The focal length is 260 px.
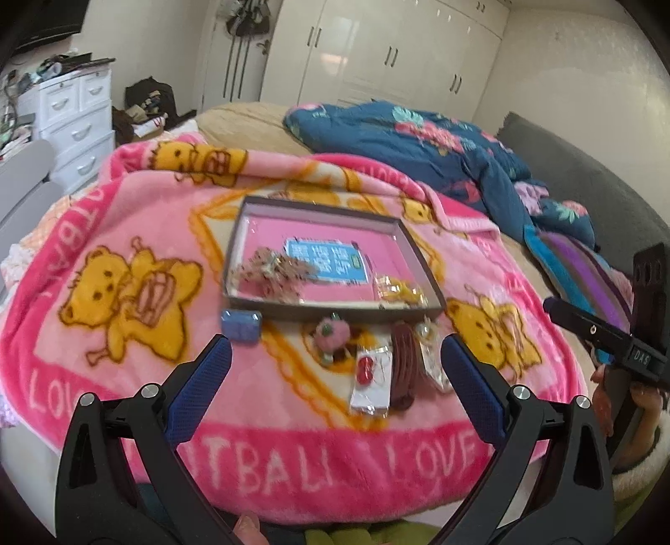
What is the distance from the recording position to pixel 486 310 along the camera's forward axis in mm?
418

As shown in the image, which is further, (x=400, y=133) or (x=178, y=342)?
(x=400, y=133)

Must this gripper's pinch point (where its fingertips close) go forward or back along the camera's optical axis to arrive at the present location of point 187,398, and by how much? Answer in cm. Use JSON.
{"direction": "back", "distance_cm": 6.2}

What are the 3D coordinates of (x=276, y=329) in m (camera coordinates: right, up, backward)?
(-0.069, -0.073, -0.294)

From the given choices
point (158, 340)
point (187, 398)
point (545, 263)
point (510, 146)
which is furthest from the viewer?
point (510, 146)

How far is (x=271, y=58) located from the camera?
188.1 centimetres

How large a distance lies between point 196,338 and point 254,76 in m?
3.288

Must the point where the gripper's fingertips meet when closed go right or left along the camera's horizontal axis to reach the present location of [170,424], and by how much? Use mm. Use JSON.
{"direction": "left", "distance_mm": 49}

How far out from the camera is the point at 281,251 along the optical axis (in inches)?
15.40

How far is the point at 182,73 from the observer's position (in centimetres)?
190.4

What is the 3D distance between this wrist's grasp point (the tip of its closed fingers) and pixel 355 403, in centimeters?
15.3

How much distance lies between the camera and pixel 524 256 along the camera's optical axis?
0.691m

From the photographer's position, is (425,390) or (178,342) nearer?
(178,342)

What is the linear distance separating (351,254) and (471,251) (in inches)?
12.35

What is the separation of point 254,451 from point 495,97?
3.354 m

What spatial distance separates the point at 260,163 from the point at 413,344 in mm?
445

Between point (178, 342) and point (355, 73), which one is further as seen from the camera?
point (355, 73)

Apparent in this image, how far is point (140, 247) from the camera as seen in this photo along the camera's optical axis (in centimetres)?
31.1

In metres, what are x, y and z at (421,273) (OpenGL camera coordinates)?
(0.148, -0.010, -0.423)

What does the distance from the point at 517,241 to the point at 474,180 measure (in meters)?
0.258

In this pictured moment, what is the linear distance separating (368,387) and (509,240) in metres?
0.755

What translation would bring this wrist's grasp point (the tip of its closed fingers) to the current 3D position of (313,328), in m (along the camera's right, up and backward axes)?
(-0.026, -0.040, -0.179)

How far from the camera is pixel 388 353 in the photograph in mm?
282

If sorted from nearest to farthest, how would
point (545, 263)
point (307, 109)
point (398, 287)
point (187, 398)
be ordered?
1. point (187, 398)
2. point (398, 287)
3. point (545, 263)
4. point (307, 109)

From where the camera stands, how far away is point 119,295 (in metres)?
0.242

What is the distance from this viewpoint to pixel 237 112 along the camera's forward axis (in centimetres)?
107.2

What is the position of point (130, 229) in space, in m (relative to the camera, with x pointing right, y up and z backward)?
(-0.336, 0.062, -0.324)
